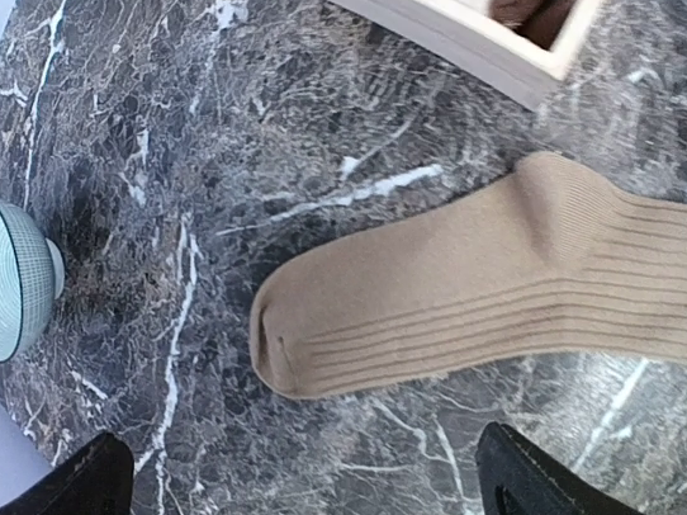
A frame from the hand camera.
1. Say right or left: which way should the tan sock located at (550,259) move to be centred horizontally in this photo?
left
2. If the gripper moves 100 millimetres straight forward, do its fingertips undershoot the position level with the tan sock located at (550,259)? Return a boolean.
false
